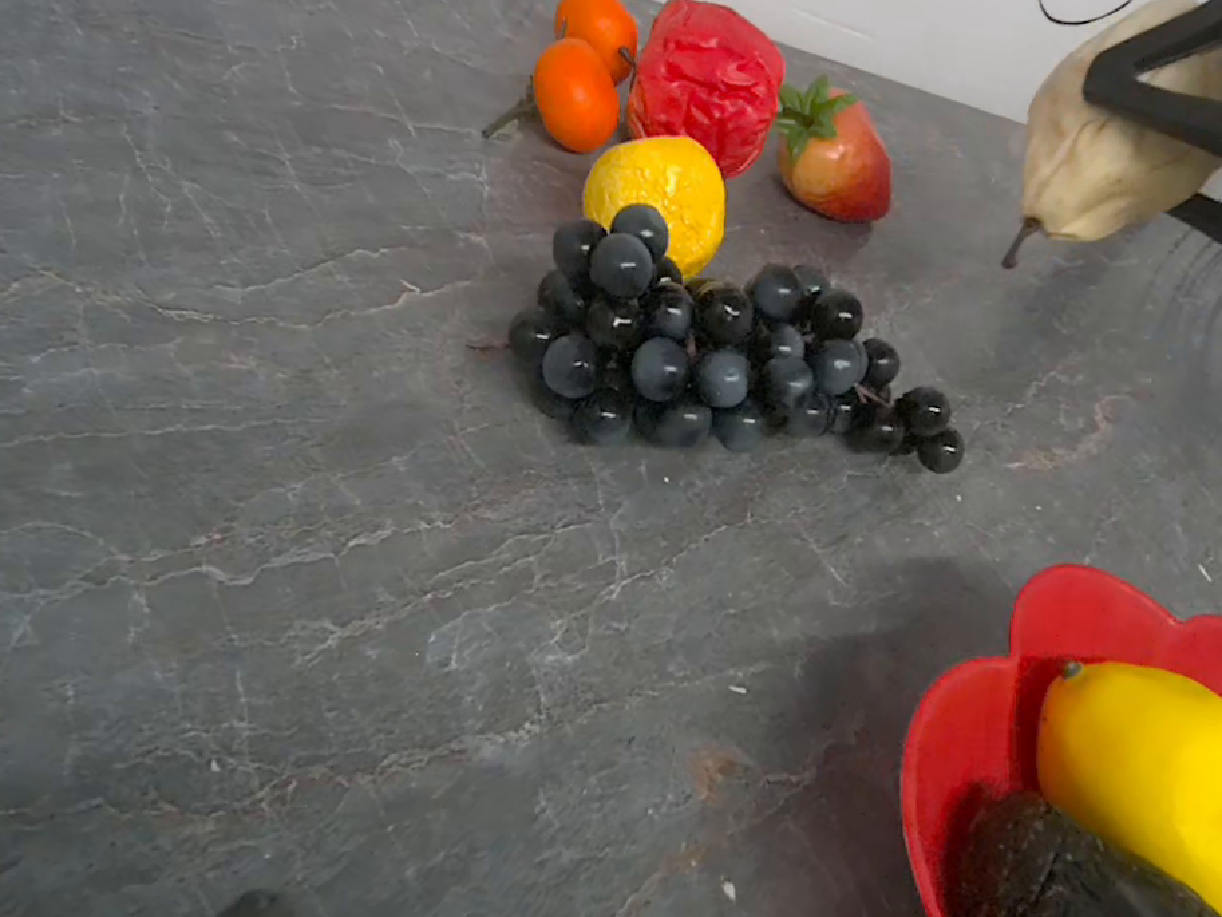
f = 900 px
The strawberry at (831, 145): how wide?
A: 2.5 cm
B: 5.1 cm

B

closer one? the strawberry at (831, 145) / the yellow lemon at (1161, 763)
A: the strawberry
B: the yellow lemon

B

